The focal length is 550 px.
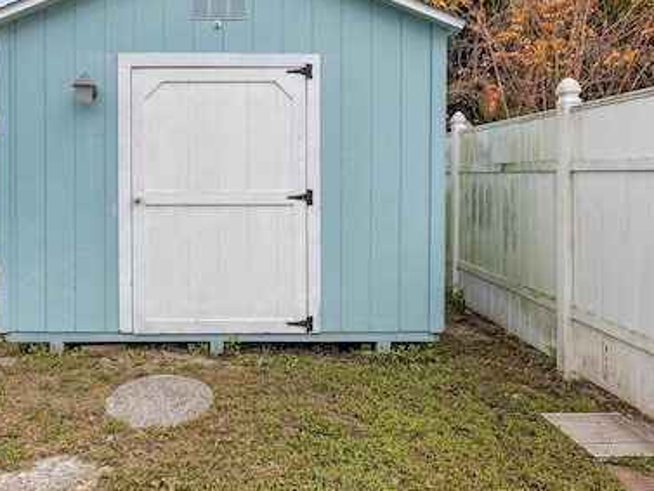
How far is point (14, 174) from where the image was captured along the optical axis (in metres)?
3.62

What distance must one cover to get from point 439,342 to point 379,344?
0.59 m

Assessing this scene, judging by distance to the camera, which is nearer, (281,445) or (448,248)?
(281,445)

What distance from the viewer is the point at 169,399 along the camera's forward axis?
316cm

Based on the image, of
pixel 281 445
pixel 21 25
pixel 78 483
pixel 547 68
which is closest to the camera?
pixel 78 483

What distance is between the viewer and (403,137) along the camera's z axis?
393 centimetres

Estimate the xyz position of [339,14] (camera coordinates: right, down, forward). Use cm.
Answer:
(8, -164, 379)

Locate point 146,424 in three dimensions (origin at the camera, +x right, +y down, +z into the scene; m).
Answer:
(-0.95, 0.93, 2.86)

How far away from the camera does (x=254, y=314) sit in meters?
3.96

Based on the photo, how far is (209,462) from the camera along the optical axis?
251cm

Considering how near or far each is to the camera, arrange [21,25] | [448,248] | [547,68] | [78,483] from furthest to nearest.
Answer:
[547,68], [448,248], [21,25], [78,483]

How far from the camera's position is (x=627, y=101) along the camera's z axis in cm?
316

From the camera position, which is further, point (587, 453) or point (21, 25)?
point (21, 25)

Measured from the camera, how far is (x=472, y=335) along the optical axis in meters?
4.75

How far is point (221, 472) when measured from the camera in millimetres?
2426

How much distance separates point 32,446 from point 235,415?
3.33ft

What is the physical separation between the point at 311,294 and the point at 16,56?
2.70m

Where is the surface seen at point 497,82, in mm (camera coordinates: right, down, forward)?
(2438, -2395, 8171)

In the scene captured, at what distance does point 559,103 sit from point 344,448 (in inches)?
102

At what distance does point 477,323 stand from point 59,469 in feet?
12.2

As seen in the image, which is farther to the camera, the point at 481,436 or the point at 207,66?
the point at 207,66

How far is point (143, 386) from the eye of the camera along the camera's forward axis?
11.0 ft

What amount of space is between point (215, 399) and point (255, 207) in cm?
134
